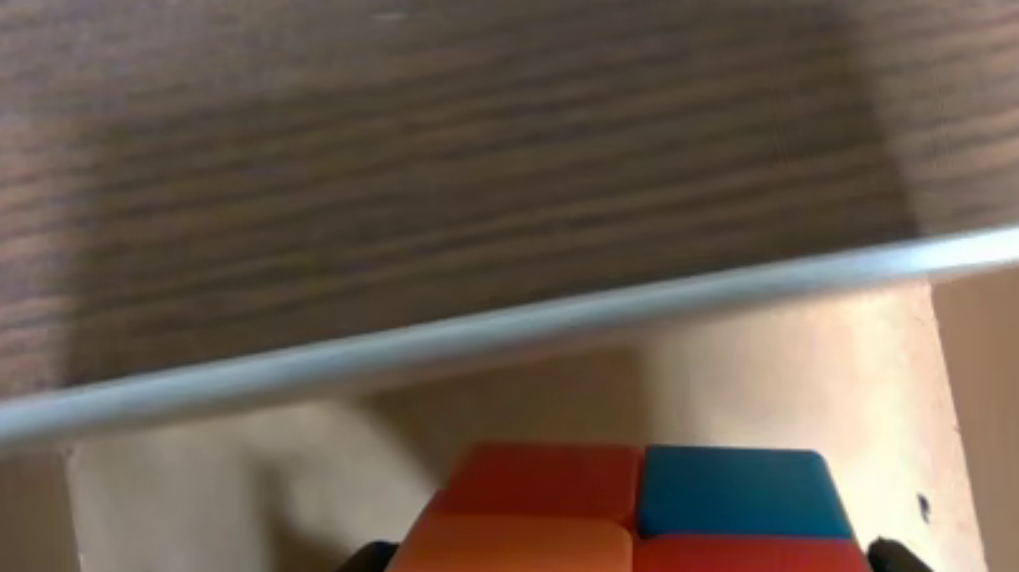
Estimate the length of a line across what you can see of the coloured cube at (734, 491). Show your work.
Physical size ~ 2.4 cm
Edge pixels: (643, 491), (837, 493)
Apparent size = sqrt((837 - 643)**2 + (493 - 491)**2) = 194 px
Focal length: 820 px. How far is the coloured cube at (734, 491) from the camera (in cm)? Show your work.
Distance = focal length * physical size / apparent size = 820 * 2.4 / 194 = 10.1 cm
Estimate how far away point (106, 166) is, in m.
0.164
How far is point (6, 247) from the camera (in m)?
0.160
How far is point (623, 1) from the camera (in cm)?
18.1
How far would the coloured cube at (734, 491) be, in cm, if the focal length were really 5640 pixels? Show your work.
Distance = focal length * physical size / apparent size = 5640 * 2.4 / 194 = 69.8 cm
